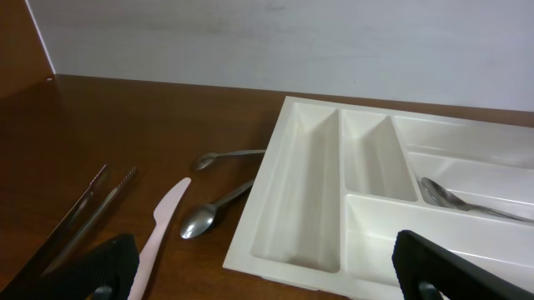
Measured along the approach axis, the fingertips are short of the tray at 336,197 by 173 millimeters.
The left/right gap between the gripper fingers and the tray at 336,197 measures 75 millimeters to the right.
